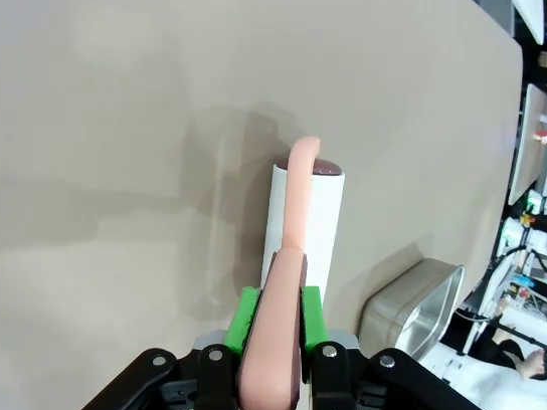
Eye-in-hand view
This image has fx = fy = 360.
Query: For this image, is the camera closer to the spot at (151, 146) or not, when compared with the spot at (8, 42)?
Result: no
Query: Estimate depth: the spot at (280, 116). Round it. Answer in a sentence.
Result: The distance from the camera to the spot at (280, 116) is 9 in.
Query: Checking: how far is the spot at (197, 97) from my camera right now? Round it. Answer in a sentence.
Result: Measured from the camera, the spot at (197, 97) is 7 in away.
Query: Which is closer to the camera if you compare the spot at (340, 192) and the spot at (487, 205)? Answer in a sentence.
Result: Between the spot at (487, 205) and the spot at (340, 192), the nearer to the camera turns out to be the spot at (340, 192).
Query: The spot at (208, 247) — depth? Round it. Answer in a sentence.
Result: Along the camera's viewing axis, the spot at (208, 247) is 8 in out.
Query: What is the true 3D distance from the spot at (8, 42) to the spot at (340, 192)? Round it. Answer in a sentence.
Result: Going straight from the spot at (8, 42) to the spot at (340, 192) covers 8 in.
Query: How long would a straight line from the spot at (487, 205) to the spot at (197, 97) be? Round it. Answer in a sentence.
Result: The direct distance between the spot at (487, 205) and the spot at (197, 97) works out to 27 in.
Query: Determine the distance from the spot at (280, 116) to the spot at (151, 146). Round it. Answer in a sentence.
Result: The estimated distance from the spot at (151, 146) to the spot at (280, 116) is 3 in.
